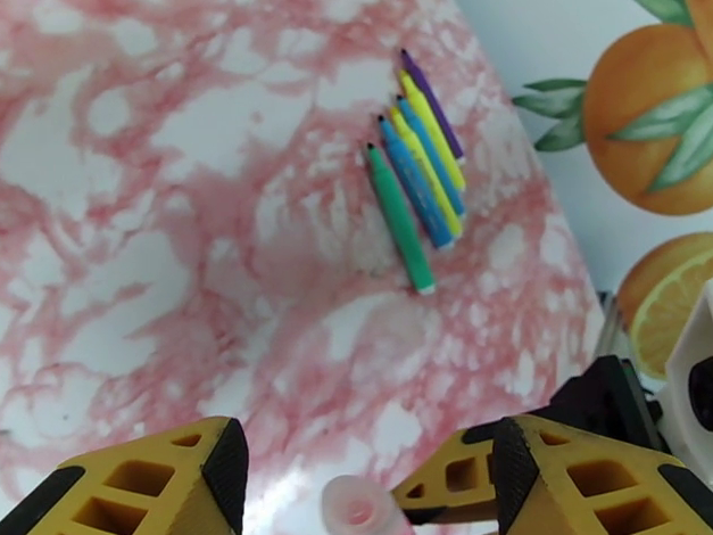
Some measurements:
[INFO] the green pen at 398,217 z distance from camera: 37 cm
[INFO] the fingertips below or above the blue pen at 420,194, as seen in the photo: below
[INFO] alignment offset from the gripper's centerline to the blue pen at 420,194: right 4 cm, then down 9 cm
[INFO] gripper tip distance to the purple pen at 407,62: 40 cm
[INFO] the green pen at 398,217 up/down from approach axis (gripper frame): down 9 cm
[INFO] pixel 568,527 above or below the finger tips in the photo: below
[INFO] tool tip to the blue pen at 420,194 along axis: 29 cm
